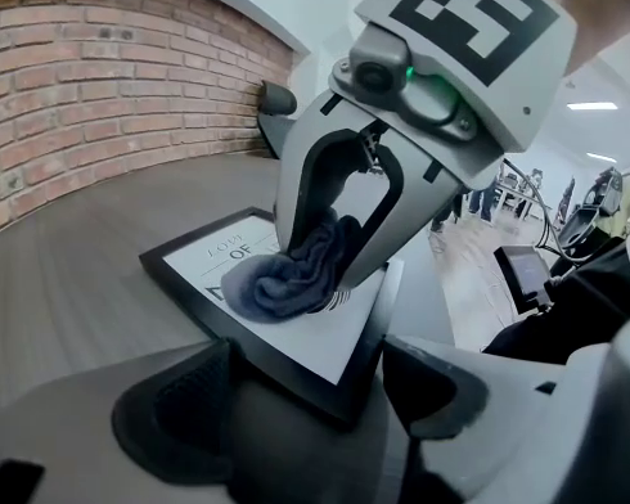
**Question:** Which is the more faraway one, the surface at (256, 107) or the surface at (194, 196)?
**Answer:** The surface at (256, 107).

**Question:** What's the camera depth reading for the surface at (226, 262)?
**Answer:** Roughly 16 cm.

**Question:** Between the surface at (226, 262) and the surface at (256, 107), what's the distance?
**Answer:** Roughly 111 cm.

**Question:** Checking: how far is the surface at (437, 94) from my camera right now?
**Answer:** Roughly 8 cm.

**Question:** Depth of the surface at (147, 198) from the viewer?
**Answer:** Roughly 29 cm.

